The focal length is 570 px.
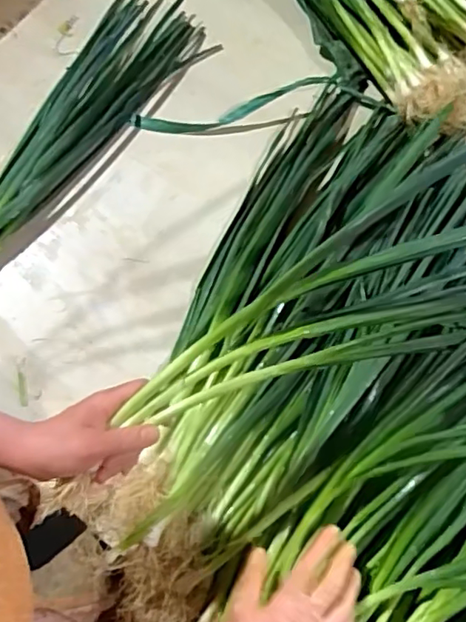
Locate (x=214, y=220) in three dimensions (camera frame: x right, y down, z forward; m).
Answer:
(-0.026, -0.127, 0.787)

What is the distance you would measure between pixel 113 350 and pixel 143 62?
0.47m

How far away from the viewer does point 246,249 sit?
759mm

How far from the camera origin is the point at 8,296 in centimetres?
73.7

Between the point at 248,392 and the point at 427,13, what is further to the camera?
the point at 427,13

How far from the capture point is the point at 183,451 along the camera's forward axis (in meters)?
0.64

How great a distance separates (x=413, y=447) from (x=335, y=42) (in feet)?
2.09

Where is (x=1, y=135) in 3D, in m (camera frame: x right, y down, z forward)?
(-0.342, -0.259, 0.827)

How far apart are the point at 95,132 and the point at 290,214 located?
31.3 cm

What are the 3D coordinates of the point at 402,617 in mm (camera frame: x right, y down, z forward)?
(162, 294, 560)

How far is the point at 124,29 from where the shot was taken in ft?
3.02

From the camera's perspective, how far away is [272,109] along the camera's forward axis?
0.84 meters

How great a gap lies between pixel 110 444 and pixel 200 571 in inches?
8.05

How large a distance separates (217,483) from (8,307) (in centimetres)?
35.0

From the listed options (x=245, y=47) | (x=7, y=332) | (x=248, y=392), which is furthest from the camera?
(x=245, y=47)

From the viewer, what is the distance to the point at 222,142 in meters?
0.84

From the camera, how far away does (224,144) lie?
32.93 inches

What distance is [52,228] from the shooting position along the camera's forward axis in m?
0.78

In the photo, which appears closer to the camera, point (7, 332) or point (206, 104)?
point (7, 332)

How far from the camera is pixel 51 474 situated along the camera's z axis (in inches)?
18.19

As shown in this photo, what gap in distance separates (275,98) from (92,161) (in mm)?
285

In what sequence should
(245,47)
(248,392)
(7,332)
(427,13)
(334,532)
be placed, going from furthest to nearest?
1. (245,47)
2. (427,13)
3. (7,332)
4. (248,392)
5. (334,532)

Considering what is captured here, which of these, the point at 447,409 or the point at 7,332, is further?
the point at 7,332
